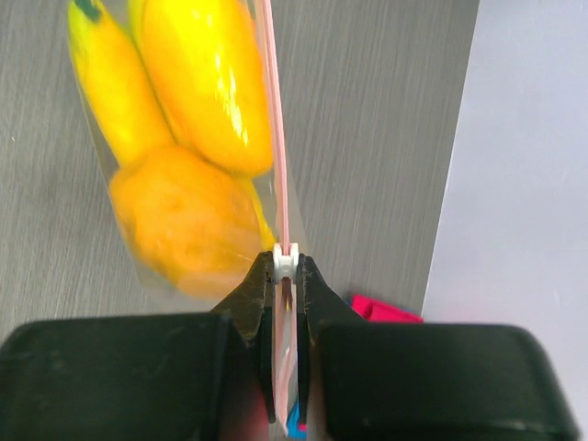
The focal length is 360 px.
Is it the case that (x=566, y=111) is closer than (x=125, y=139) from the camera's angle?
No

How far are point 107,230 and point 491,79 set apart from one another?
2.156ft

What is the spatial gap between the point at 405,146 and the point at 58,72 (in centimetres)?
49.0

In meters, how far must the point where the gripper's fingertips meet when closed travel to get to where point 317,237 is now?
0.38

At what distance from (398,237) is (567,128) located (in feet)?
0.97

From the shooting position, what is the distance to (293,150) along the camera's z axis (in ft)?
1.60

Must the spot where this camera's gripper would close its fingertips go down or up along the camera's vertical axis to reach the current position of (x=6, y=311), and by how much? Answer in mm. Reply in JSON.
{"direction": "down", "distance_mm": 69}

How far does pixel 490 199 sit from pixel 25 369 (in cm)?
67.3

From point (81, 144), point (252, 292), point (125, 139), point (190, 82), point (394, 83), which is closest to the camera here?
point (252, 292)

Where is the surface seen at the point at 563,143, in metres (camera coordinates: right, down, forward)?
(0.398, -0.113, 0.528)

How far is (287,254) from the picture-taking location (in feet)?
0.44

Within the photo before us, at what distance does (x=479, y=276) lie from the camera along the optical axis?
1.966 feet

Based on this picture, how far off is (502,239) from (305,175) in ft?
1.12

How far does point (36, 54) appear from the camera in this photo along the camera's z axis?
0.33 meters

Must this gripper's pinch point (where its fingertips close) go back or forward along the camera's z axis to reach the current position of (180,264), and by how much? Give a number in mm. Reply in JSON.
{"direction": "forward", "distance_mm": 21}

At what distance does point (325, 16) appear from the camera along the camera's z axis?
491 mm

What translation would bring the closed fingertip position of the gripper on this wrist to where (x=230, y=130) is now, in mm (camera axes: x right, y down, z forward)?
(-29, -61, 25)

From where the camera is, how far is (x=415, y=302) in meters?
0.66

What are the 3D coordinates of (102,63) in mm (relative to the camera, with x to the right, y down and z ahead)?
(-98, -79, 180)

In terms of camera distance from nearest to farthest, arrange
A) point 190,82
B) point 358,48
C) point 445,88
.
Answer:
point 190,82 < point 358,48 < point 445,88

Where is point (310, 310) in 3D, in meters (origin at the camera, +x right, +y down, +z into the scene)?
(0.004, 0.022, 0.088)

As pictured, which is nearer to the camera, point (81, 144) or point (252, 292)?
point (252, 292)

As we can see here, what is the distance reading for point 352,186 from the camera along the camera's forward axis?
0.55 metres

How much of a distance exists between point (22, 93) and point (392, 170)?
49.2cm

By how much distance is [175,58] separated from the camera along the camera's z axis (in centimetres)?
15.8

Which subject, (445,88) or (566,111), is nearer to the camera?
(566,111)

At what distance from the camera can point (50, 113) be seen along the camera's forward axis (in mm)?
338
